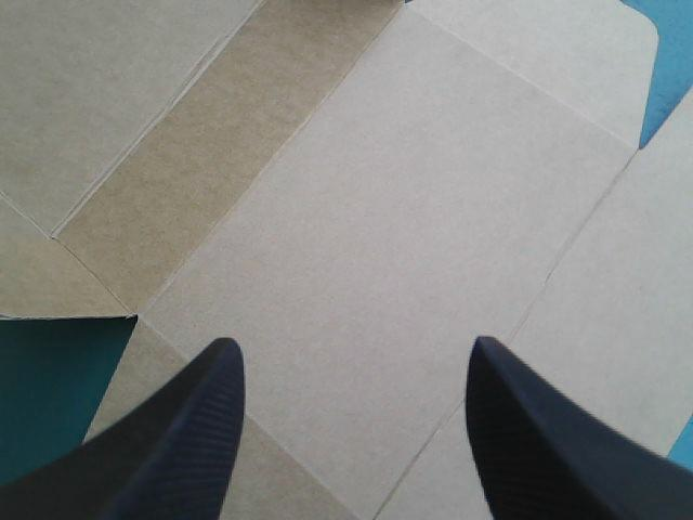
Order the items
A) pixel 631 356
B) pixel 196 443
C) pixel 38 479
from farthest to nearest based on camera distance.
pixel 631 356 > pixel 196 443 > pixel 38 479

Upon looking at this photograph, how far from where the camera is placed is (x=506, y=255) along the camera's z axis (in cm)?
30.0

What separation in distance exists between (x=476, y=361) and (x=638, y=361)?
0.212m

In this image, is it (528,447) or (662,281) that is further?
(662,281)

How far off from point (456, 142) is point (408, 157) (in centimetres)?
3.0

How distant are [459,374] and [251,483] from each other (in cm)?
12.0

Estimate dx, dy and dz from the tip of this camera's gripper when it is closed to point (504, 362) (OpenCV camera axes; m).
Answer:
(0.029, -0.007, -0.018)

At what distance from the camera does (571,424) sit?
0.083m

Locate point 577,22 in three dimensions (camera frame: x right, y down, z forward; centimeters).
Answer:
(14.8, -13.6, 34.5)

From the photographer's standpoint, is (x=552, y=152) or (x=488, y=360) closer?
(x=488, y=360)

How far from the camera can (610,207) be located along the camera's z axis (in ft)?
1.006

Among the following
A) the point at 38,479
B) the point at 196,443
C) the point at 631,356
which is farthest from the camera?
the point at 631,356

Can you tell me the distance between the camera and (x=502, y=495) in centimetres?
9.8

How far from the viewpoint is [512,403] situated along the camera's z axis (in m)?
0.092

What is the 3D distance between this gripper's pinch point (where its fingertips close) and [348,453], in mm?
170

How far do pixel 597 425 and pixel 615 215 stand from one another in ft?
0.827

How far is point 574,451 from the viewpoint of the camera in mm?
75

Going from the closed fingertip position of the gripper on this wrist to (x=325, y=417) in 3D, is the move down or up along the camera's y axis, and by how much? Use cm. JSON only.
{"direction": "down", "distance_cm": 6.3}

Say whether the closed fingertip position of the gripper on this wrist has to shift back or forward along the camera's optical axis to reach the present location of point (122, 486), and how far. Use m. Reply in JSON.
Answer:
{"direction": "back", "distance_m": 0.056}

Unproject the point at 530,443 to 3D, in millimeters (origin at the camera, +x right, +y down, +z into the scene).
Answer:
(29, 33, 85)

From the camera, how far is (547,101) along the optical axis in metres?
0.328

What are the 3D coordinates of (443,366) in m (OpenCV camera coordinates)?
(0.052, 0.069, 0.283)

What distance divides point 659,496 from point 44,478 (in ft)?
0.247

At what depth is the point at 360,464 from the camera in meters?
0.272

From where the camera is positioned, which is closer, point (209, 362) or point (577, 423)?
point (577, 423)

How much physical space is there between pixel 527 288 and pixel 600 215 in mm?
62

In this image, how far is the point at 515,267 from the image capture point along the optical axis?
297 millimetres
